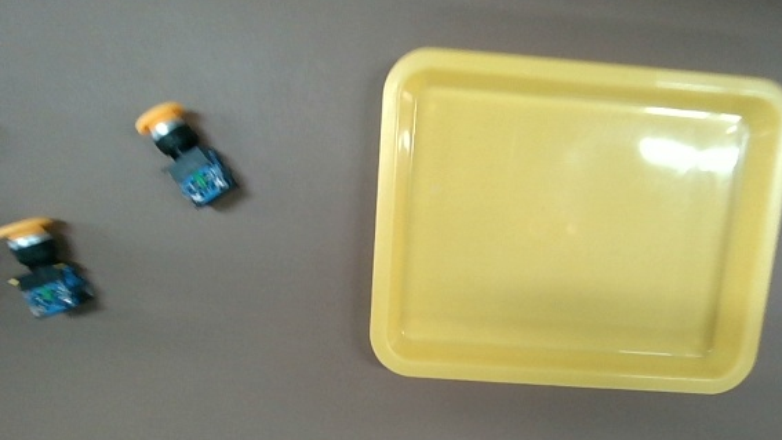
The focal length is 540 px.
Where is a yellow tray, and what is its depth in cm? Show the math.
Position in the image: (581, 213)
Edge pixels: (377, 209), (775, 236)
Span in the image = sqrt((775 - 377)**2 + (236 - 209)**2) = 399 px
Physical span ~ 33.3 cm
Distance = focal length * physical span / span in the image = 540 * 33.3 / 399 = 45.1 cm
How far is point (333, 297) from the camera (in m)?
0.467
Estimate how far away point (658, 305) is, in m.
0.477
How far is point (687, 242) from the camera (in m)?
0.468
